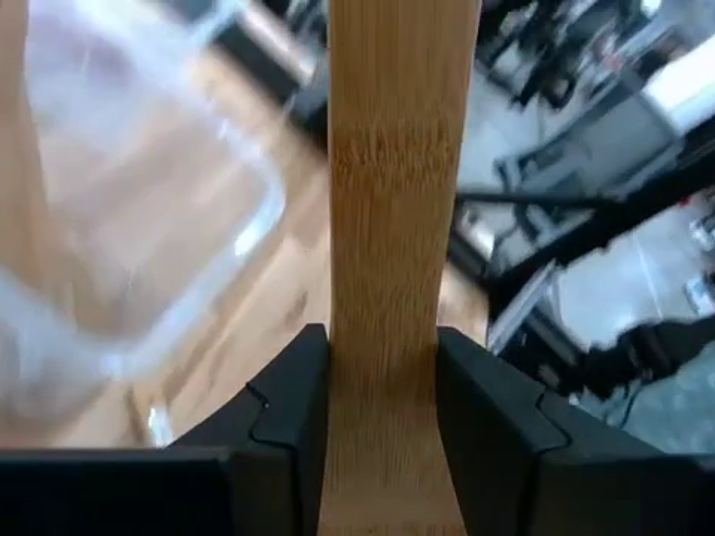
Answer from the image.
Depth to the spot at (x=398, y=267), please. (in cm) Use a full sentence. The spot at (x=398, y=267) sits 9.2 cm from the camera.
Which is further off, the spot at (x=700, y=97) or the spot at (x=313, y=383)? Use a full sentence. Between the spot at (x=313, y=383) and the spot at (x=700, y=97), the one that lies farther from the camera is the spot at (x=700, y=97).
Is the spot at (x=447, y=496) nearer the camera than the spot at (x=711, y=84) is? Yes.
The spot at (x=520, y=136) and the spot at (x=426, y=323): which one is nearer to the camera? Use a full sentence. Of the spot at (x=520, y=136) and the spot at (x=426, y=323), the one in front from the camera's view is the spot at (x=426, y=323).
